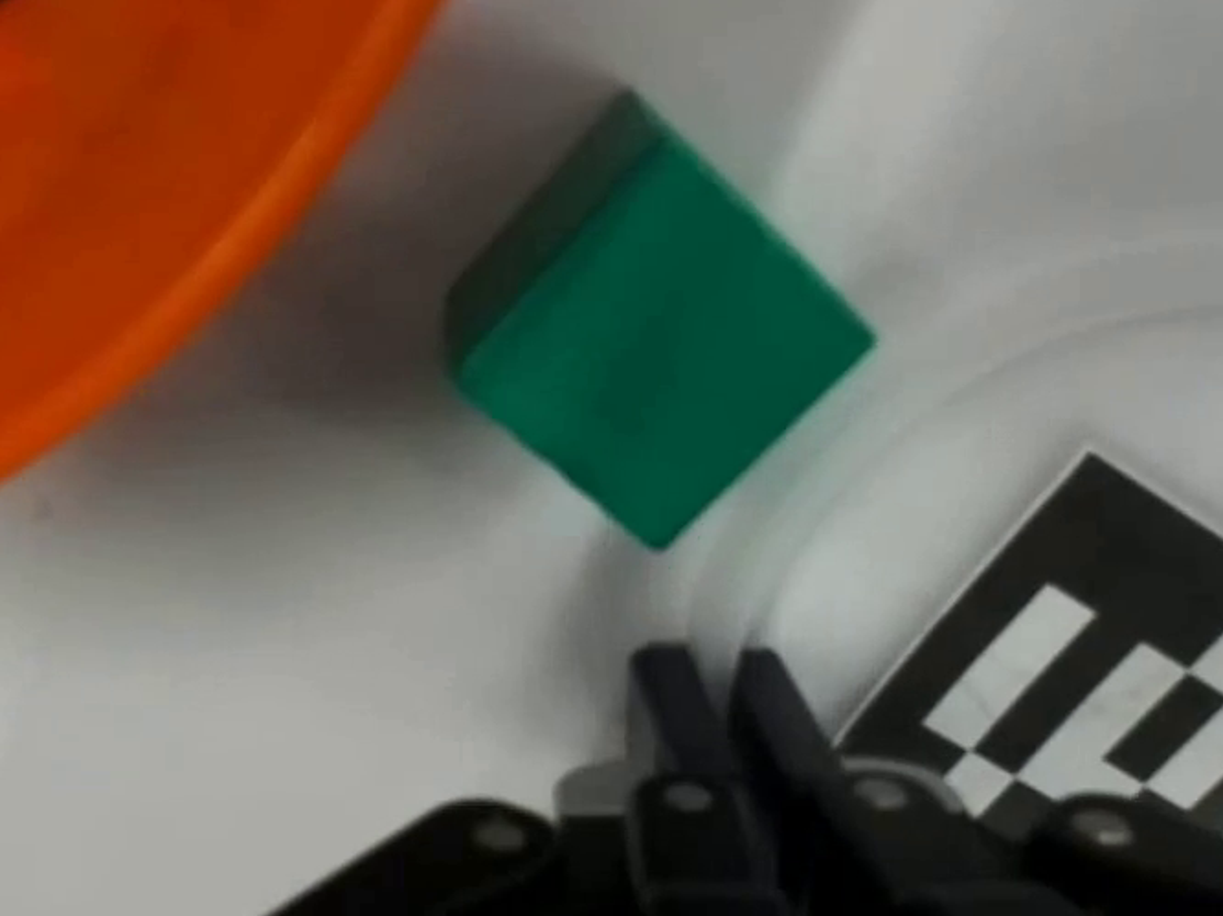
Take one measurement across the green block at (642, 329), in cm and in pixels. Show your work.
Actual size ≈ 2.9 cm
Edge pixels: (531, 446), (755, 211)
Apparent size = √((755 - 531)² + (446 - 211)²) = 325 px
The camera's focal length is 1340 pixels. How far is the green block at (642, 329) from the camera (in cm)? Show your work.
Depth = focal length × actual size / apparent size = 1340 × 2.9 / 325 = 12.0 cm
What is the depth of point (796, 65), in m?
0.141
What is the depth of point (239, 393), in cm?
15.7
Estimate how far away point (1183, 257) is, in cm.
15.1
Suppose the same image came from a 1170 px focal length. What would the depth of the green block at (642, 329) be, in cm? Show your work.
Depth = focal length × actual size / apparent size = 1170 × 2.9 / 325 = 10.4 cm
